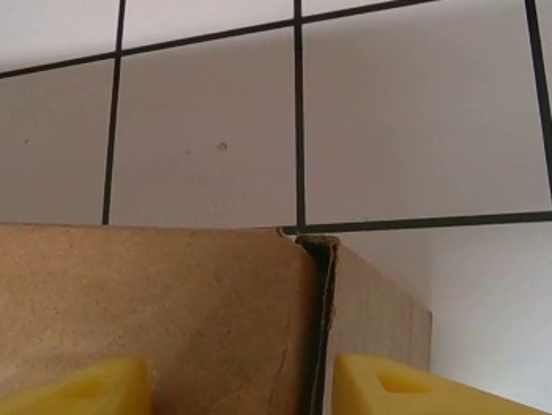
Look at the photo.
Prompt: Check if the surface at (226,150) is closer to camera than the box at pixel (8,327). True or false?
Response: False

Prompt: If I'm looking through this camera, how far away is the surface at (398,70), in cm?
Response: Roughly 27.2 centimetres

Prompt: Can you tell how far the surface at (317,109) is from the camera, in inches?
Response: Roughly 11.0 inches

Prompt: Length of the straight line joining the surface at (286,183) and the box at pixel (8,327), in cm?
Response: Roughly 17.8 centimetres

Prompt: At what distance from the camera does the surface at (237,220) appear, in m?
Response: Roughly 0.281 metres

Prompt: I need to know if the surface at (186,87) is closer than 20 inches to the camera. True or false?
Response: True

